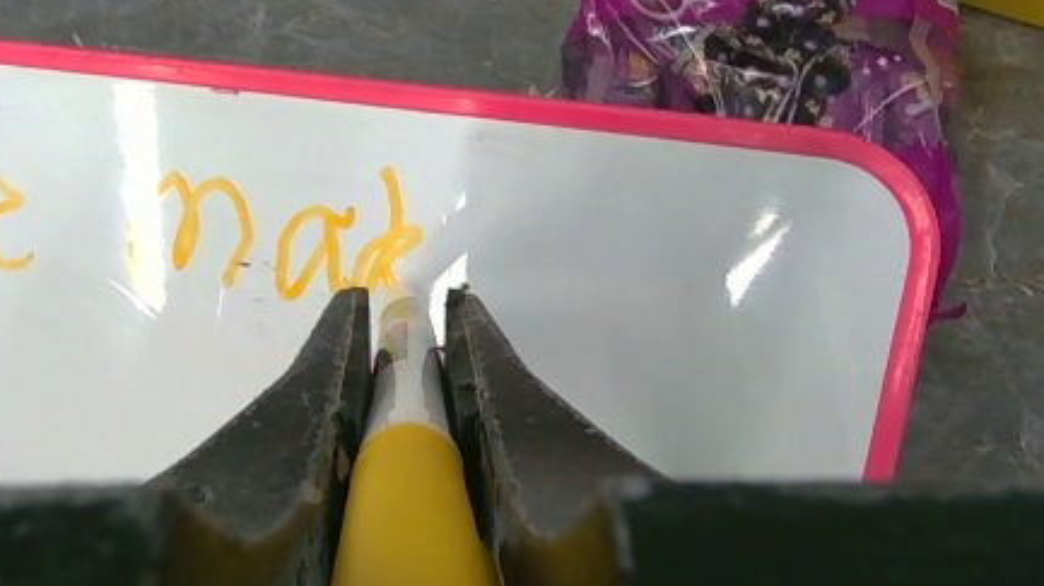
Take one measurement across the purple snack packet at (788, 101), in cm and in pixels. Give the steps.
Real size ≈ 13.0 cm
Edges: (565, 91), (953, 109)
Size in pixels = √((953 − 565)² + (109 − 91)²) = 388 px
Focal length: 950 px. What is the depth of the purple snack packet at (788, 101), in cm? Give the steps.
Distance from the camera = focal length × real size ÷ size in pixels = 950 × 13.0 ÷ 388 = 31.8 cm
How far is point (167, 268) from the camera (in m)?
0.230
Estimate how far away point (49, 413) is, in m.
0.246
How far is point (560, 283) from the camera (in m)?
0.212
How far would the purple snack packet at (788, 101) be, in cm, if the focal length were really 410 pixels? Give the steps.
Distance from the camera = focal length × real size ÷ size in pixels = 410 × 13.0 ÷ 388 = 13.7 cm
